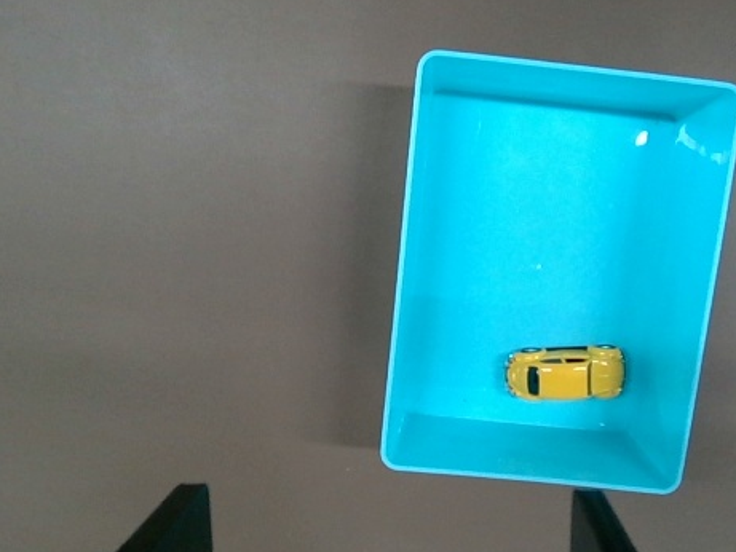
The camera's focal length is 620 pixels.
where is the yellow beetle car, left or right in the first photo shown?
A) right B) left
A
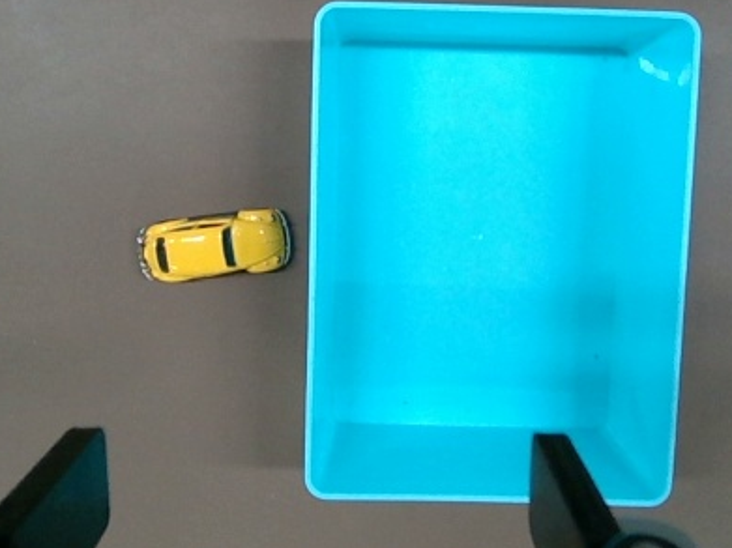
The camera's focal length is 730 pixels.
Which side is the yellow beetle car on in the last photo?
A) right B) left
B
